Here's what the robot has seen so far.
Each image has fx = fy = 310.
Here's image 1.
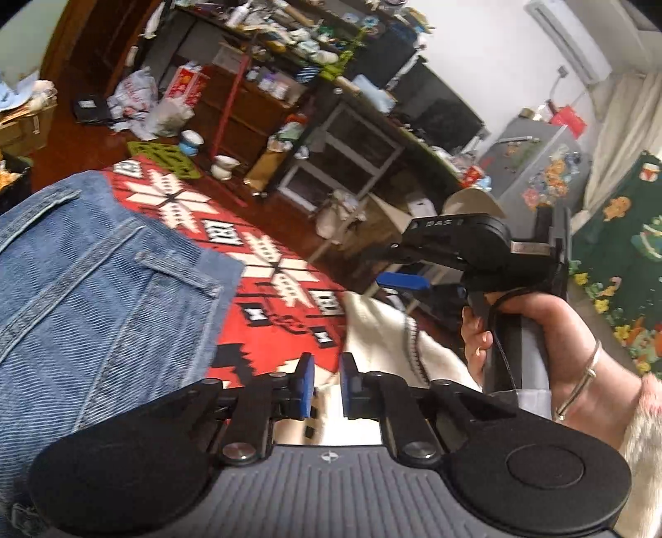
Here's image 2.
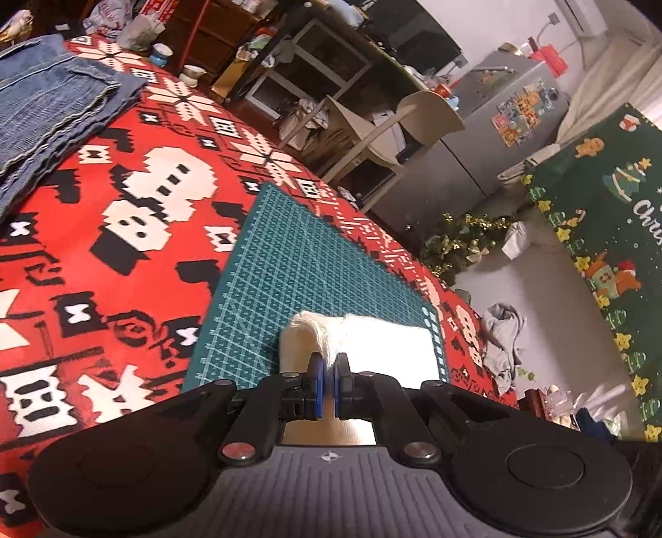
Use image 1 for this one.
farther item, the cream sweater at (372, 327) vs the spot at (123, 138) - the spot at (123, 138)
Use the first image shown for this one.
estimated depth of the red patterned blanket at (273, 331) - 10 inches
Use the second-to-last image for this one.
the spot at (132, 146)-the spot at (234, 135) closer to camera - the spot at (132, 146)
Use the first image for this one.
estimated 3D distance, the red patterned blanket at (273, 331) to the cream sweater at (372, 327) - 5 inches
